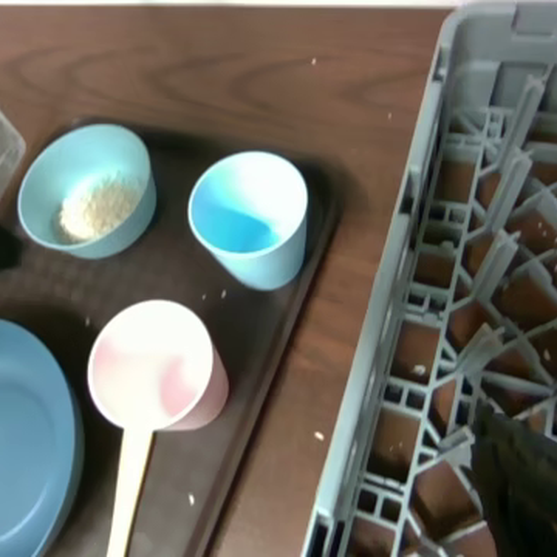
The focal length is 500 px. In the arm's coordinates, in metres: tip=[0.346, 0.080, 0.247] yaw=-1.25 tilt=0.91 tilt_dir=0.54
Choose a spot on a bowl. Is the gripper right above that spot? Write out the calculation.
Bowl: at (98, 157)
Spot straight below the gripper: (324, 502)
Offset right in the picture: about -0.174 m
Offset up in the picture: about 0.282 m
Picture right, in the arm's axes = (cos(yaw), sin(yaw)) = (cos(-1.25), sin(-1.25)) = (0.315, -0.949)
Picture up, in the arm's axes = (-sin(yaw), cos(yaw)) = (0.949, 0.315)
Move = offset right * picture right + offset up * picture up = -0.174 * (0.315, -0.949) + 0.282 * (0.949, 0.315) = (0.213, 0.254) m
Target = tip + move = (0.346, 0.080) + (0.213, 0.254) = (0.559, 0.334) m
Distance to move = sqrt(0.213^2 + 0.254^2) = 0.331 m
Lined up (within 0.02 m)? 0.331 >= 0.02, so no
